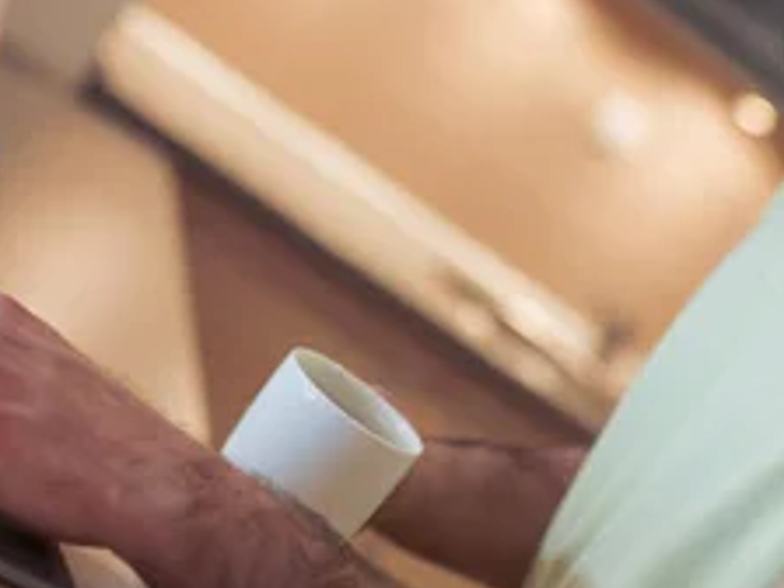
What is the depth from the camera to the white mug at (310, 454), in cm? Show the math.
Edges: (256, 393), (395, 489)
True size across the line of sight ≈ 8.9 cm
Size in pixels = √((395 - 256)² + (489 - 393)²) = 169 px
Focal length ≈ 2160 px
Distance from the camera = focal length × true size / size in pixels = 2160 × 8.9 / 169 = 113.8 cm
